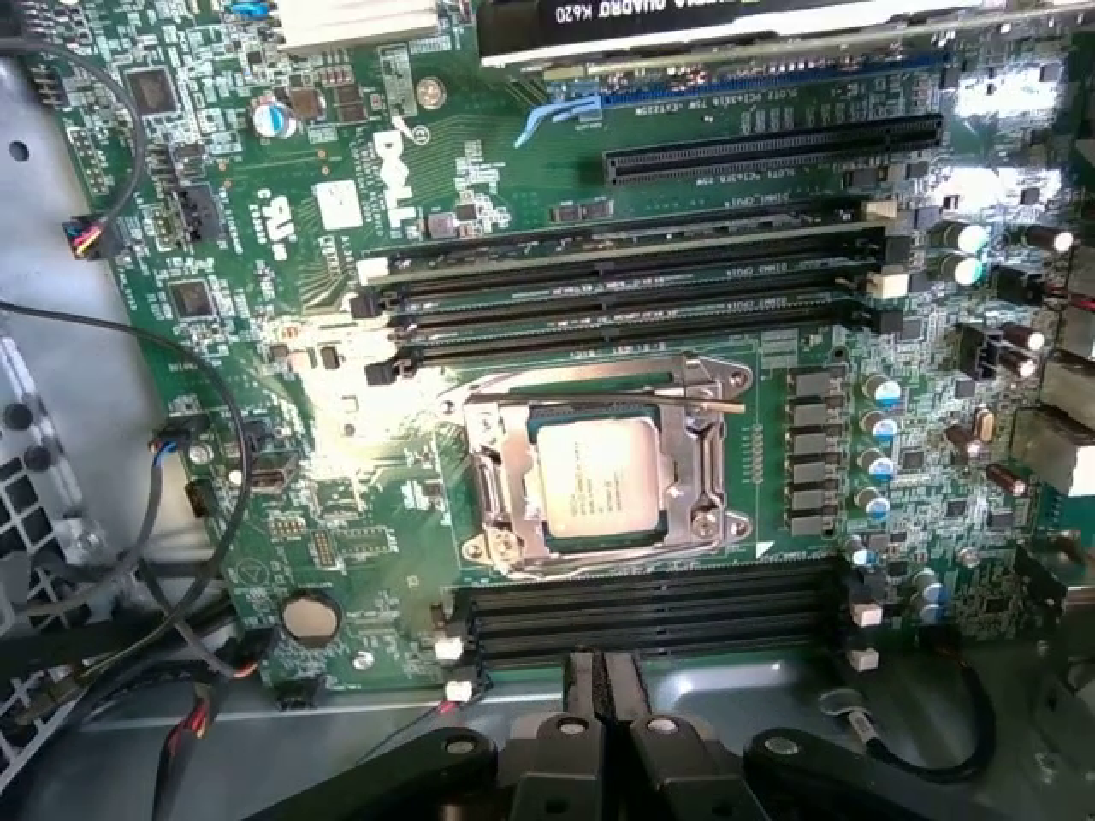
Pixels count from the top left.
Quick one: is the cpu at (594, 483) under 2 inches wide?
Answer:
Yes
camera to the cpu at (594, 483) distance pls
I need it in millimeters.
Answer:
Depth: 226 millimeters.
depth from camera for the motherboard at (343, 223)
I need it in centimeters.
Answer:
The motherboard at (343, 223) sits about 20.2 centimeters away.
